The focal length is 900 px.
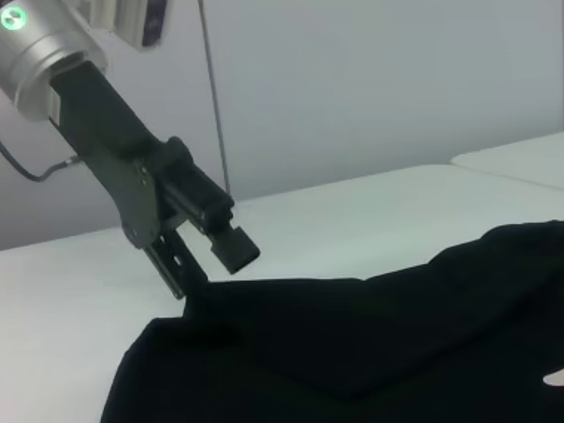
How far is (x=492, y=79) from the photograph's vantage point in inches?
39.47

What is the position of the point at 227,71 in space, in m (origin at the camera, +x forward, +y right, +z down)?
(0.914, -0.053, -0.139)

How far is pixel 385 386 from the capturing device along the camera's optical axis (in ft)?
1.40

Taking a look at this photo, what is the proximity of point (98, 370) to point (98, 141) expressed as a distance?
0.12 m

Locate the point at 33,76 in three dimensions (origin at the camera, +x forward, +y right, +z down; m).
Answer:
(0.517, -0.136, -0.074)

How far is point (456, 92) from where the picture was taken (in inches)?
39.08

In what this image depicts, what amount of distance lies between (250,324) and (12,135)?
44.6 cm

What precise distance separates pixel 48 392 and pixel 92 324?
0.327 ft

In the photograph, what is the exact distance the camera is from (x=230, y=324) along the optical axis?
0.50m

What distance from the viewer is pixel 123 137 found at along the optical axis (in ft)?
1.63

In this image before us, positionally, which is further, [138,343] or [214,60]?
[214,60]

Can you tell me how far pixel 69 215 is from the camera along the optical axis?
2.935ft

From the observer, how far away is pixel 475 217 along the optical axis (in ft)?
2.32

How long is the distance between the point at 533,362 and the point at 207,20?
569 millimetres

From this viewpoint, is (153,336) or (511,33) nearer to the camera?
(153,336)

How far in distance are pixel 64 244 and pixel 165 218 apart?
0.30m

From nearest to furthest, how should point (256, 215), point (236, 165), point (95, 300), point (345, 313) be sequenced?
point (345, 313), point (95, 300), point (256, 215), point (236, 165)

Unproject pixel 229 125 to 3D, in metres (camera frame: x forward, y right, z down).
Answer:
(0.926, -0.053, -0.087)

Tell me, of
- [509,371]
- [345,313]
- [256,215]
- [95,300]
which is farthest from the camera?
[256,215]

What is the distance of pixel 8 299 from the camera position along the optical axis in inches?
25.54

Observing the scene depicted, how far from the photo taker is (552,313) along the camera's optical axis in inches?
19.28

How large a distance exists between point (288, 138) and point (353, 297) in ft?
1.42

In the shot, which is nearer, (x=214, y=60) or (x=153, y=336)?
(x=153, y=336)
